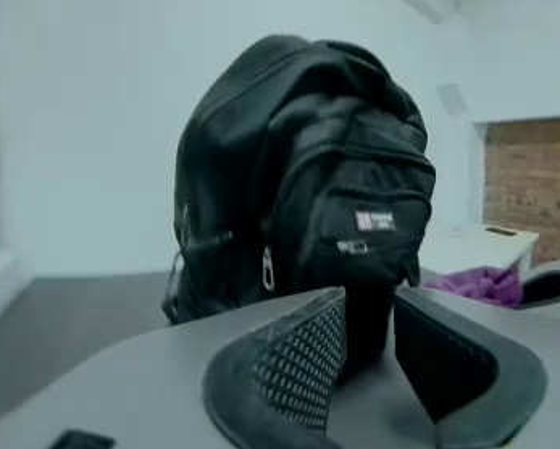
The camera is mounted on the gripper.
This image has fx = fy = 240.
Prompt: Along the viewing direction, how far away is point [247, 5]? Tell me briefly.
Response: Somewhere near 70.2 centimeters.

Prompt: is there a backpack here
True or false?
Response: True

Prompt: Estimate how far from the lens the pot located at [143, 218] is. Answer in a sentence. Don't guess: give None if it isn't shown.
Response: None

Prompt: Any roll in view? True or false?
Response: False

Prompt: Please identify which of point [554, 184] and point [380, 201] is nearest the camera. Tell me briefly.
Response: point [380, 201]

